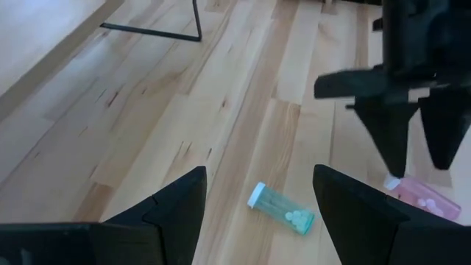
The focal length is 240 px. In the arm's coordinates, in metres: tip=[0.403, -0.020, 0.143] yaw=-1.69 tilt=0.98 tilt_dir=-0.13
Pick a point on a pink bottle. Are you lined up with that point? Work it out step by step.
Pink bottle: pixel (413, 191)
Going straight down, the gripper lands at: (246, 246)
Gap right in the picture ≈ 0.177 m
Gap up in the picture ≈ 0.048 m
Picture right, in the arm's axes = (cos(yaw), sin(yaw)) = (cos(-1.69), sin(-1.69)) = (-0.119, -0.993)
Picture up, in the arm's axes = (-sin(yaw), cos(yaw)) = (0.993, -0.119)
Move = gap right × picture right + gap up × picture up = 0.177 × (-0.119, -0.993) + 0.048 × (0.993, -0.119) = (0.027, -0.181) m
Goal = tip + move = (0.403, -0.020) + (0.027, -0.181) = (0.430, -0.201) m
Distance to move = √(0.027² + (-0.181)²) = 0.183 m
Lined up (within 0.02 m)? 0.183 ≥ 0.02, so no
